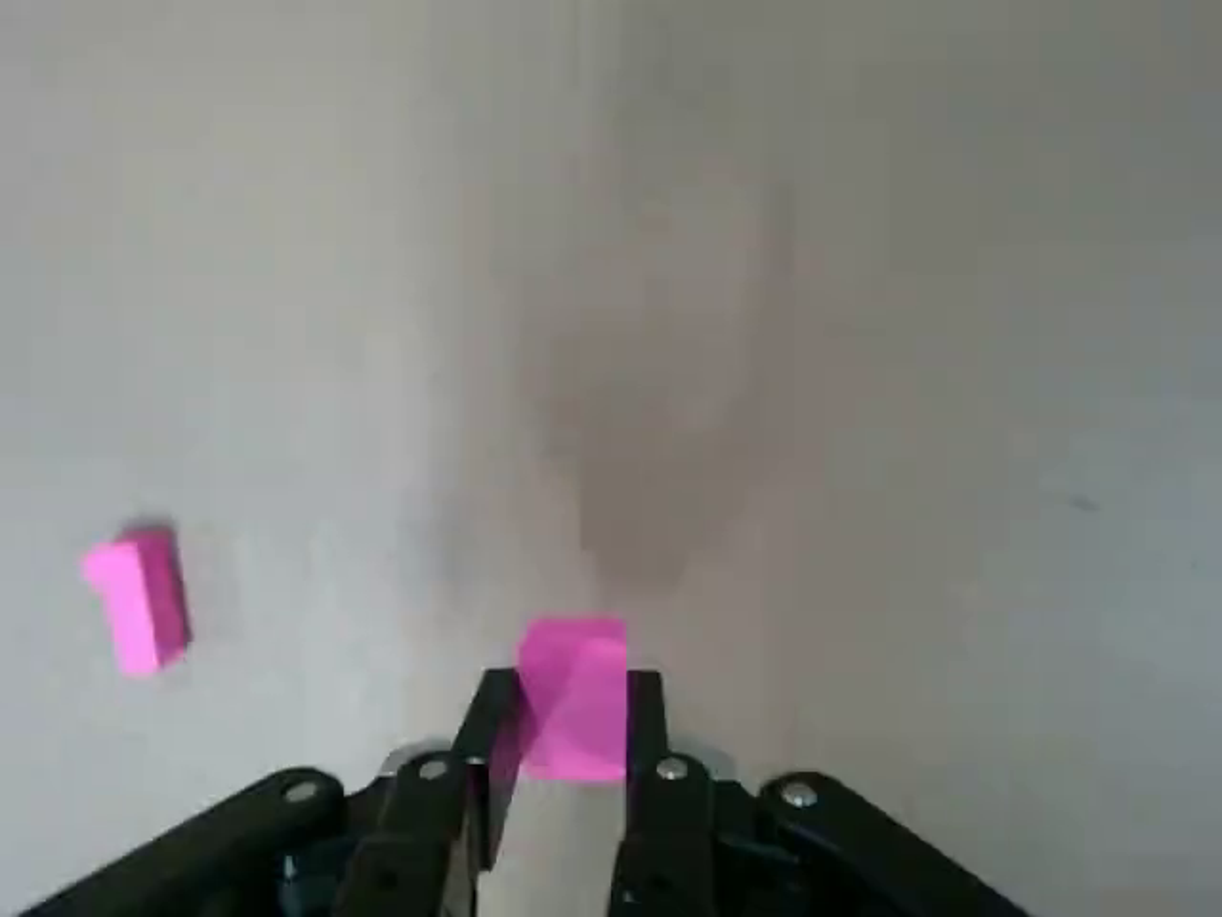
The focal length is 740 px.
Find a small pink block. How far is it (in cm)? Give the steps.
Location: (128, 572)
Opposite edges: (122, 539), (169, 662)
Size in pixels = √((169 - 122)² + (662 - 539)²) = 132 px
Actual size ≈ 3.8 cm
Distance from the camera = focal length × actual size / size in pixels = 740 × 3.8 / 132 = 21.3 cm
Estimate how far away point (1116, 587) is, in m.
0.200
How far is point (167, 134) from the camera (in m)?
0.185
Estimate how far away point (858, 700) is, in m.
0.210
